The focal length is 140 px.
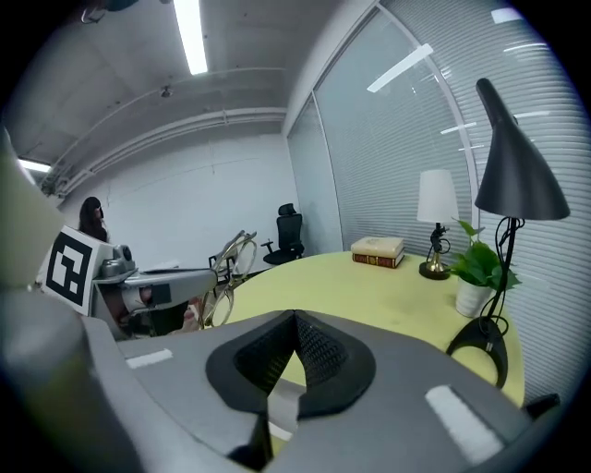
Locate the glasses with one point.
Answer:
(226, 269)

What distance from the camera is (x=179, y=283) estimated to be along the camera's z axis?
116mm

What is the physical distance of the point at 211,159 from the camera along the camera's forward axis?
81.70 inches

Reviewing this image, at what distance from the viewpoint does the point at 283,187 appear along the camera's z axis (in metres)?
2.429

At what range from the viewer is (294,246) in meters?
2.091

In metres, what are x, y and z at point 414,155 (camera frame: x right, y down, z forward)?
(0.643, -0.445, 0.552)

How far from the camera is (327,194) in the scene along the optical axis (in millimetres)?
1486

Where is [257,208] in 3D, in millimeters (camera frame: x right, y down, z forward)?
(-667, -516, 2364)

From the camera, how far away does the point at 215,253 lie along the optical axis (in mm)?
2241

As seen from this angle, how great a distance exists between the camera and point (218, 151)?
2.089 m

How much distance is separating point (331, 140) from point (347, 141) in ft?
0.772

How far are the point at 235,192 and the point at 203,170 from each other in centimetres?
73.6

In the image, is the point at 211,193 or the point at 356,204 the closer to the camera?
the point at 356,204

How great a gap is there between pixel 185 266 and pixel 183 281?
2742 mm

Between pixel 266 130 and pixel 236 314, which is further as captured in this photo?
pixel 266 130

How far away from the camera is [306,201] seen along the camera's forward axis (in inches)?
83.39

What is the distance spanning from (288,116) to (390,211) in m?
2.208

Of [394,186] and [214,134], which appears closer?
[394,186]
